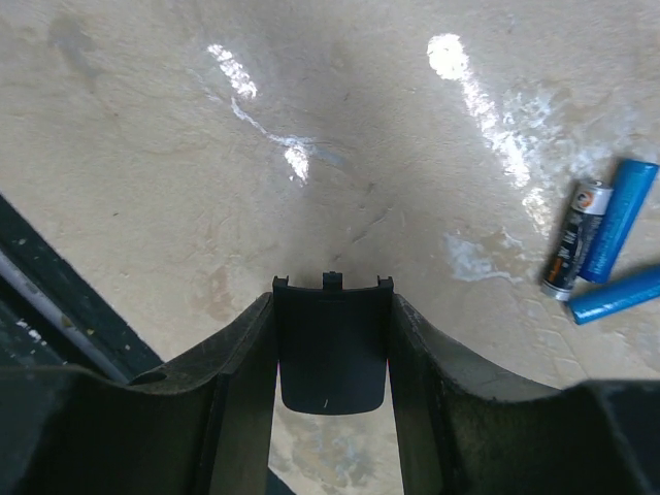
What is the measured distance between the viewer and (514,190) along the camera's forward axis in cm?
14.2

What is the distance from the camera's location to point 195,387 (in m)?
0.064

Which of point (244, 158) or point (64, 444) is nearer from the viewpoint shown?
point (64, 444)

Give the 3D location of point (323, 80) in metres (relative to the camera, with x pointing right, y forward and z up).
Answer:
(-0.005, 0.136, 0.058)

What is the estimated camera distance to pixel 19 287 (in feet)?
0.610

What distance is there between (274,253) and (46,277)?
0.358ft

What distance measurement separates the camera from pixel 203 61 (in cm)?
13.8

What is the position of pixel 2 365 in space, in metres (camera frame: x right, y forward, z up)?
(-0.164, 0.196, -0.055)

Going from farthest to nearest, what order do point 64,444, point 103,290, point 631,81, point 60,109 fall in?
point 103,290 → point 60,109 → point 631,81 → point 64,444

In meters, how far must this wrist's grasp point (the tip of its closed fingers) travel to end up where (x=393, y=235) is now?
0.034

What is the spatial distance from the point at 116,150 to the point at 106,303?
72mm

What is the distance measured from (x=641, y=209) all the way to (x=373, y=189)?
0.307 feet

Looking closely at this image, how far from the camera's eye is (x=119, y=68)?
142 millimetres

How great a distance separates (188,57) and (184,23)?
0.034ft

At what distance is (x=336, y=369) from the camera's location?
14.1 cm

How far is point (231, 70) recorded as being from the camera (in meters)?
0.138

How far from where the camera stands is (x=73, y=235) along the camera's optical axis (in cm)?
16.9

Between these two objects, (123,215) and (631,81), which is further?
(123,215)

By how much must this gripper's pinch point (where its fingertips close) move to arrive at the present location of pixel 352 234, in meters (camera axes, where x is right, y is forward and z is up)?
(0.007, 0.006, 0.025)

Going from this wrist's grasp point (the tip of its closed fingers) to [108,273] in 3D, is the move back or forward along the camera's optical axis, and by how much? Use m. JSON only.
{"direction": "forward", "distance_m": 0.025}

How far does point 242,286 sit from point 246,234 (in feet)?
0.076

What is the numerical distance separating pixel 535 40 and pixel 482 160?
39 mm

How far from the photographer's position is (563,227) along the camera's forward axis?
0.475 feet

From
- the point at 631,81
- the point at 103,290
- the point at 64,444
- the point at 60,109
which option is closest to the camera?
the point at 64,444

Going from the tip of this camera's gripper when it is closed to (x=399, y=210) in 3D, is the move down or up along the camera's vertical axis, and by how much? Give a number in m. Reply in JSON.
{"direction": "up", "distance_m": 0.034}

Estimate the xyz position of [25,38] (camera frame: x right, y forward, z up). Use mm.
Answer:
(-110, 141, 76)

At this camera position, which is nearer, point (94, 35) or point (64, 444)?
point (64, 444)
